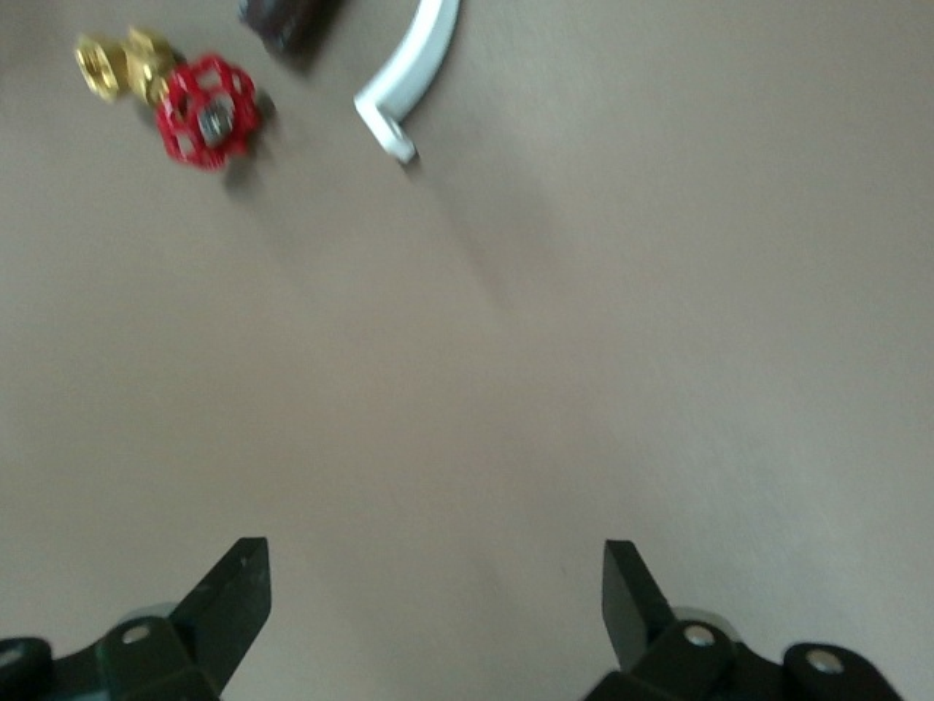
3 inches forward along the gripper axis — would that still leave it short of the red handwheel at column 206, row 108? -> yes
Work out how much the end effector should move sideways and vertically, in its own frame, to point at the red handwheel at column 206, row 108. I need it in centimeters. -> left: 10.6 centimeters / up: 16.3 centimeters
